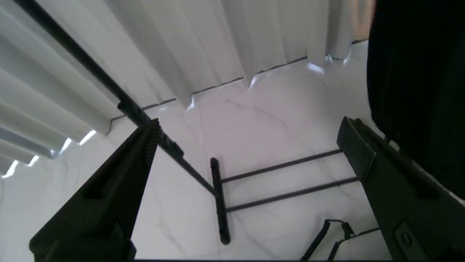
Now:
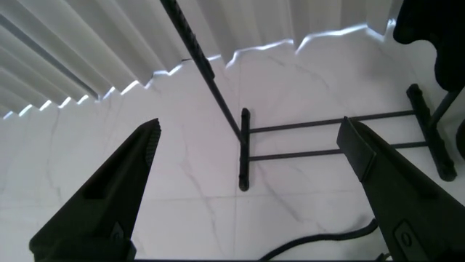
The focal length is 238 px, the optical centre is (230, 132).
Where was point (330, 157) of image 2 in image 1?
[300, 198]
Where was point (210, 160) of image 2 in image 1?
[187, 217]
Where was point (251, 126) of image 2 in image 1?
[222, 176]
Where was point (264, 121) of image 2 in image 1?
[234, 168]
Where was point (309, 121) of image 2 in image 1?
[275, 163]
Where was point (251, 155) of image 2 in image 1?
[227, 206]
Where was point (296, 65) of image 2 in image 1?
[253, 106]
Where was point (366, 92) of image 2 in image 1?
[319, 127]
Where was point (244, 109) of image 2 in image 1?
[212, 159]
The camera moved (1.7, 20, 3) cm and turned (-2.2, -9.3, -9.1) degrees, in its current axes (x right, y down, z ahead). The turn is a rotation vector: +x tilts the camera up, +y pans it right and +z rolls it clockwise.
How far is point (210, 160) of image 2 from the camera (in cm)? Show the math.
Match in image 1: (187, 217)
Lens distortion: small
With the camera's turn undone = (187, 217) rotated by (2.2, 9.3, 9.1) degrees = (215, 201)
Parallax in y = 201 − 160 = 41 px
Pixels from centre = 201 − 132 = 69 px
Depth = (focal length × move down − pixels from centre × move ahead) ÷ parallax = (238 × 20 − 69 × 3) ÷ 41 = (4760 − 207) ÷ 41 = 4553 ÷ 41 = 111.0 cm
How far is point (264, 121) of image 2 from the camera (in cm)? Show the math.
Match in image 1: (234, 168)
Lens distortion: small
With the camera's turn undone = (234, 168) rotated by (2.2, 9.3, 9.1) degrees = (268, 162)
Parallax in y = 162 − 121 = 41 px
Pixels from centre = 162 − 132 = 30 px
Depth = (focal length × move down − pixels from centre × move ahead) ÷ parallax = (238 × 20 − 30 × 3) ÷ 41 = (4760 − 90) ÷ 41 = 4670 ÷ 41 = 113.9 cm
